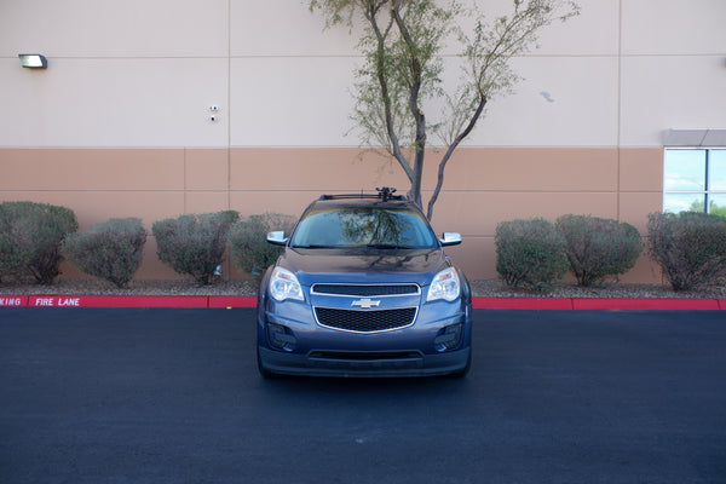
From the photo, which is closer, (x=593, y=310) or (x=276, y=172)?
(x=593, y=310)

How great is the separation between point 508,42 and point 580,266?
13.4 feet

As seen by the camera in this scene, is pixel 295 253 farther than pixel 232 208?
No

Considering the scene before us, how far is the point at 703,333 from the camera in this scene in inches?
312

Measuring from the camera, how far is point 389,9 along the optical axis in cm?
1178

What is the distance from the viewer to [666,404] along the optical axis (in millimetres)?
5094

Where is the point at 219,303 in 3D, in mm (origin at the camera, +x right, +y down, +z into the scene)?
(-2276, 970, 9812)

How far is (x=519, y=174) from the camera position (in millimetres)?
12172

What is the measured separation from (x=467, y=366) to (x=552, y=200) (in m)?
7.47

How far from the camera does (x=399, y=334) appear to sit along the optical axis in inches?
198

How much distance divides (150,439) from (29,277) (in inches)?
353

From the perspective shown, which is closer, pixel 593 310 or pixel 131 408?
pixel 131 408

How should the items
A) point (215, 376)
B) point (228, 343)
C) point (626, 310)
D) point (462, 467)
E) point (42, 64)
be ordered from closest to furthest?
point (462, 467) → point (215, 376) → point (228, 343) → point (626, 310) → point (42, 64)

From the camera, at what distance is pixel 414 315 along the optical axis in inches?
202

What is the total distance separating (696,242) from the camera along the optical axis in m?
10.2

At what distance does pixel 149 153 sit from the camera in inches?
490

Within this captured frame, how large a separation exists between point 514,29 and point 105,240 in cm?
780

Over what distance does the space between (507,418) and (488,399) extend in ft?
1.49

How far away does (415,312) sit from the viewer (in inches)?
202

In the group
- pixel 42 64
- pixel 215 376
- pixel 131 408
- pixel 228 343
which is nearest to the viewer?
pixel 131 408

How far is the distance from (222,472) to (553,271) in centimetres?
755

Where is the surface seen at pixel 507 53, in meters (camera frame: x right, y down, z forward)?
(2.74, -3.56, 11.70)

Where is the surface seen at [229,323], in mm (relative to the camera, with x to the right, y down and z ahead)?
(-1825, 1115, 8438)
